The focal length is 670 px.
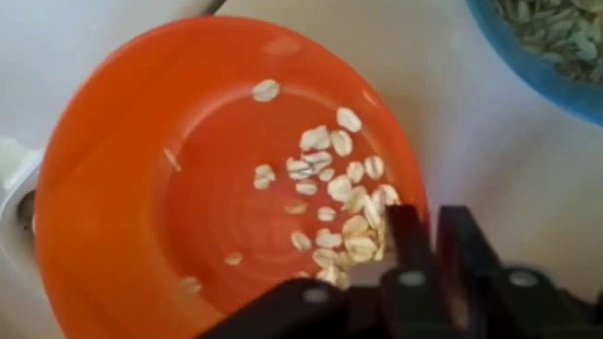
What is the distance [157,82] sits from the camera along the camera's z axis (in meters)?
0.195

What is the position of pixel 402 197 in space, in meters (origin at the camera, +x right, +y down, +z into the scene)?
(0.029, 0.008, 0.190)

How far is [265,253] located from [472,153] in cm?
7.6

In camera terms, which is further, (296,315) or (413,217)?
(413,217)

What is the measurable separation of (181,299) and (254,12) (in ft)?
0.322

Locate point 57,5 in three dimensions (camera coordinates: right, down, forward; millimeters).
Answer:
(-86, -57, 237)

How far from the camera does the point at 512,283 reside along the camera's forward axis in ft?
0.415

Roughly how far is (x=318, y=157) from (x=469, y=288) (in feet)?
0.250

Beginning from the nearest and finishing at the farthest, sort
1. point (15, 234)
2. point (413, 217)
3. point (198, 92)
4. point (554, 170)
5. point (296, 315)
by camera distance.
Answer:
point (296, 315) → point (413, 217) → point (198, 92) → point (554, 170) → point (15, 234)

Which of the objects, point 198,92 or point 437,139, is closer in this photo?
point 198,92

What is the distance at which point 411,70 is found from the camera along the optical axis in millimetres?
224

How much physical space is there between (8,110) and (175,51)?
0.092m

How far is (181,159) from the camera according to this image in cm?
21.0

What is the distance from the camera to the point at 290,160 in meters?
0.205

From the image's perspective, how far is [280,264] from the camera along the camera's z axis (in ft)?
0.690

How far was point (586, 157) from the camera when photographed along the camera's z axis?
220mm

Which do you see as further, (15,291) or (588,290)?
(15,291)

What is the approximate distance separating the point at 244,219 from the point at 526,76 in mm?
94

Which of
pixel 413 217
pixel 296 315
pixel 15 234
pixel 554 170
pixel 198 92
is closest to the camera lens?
pixel 296 315

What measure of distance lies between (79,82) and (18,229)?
0.062 meters

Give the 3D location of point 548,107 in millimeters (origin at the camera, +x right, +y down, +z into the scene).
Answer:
(80, -20, 220)

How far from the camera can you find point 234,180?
0.687 feet

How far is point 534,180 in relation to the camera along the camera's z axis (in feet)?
0.733
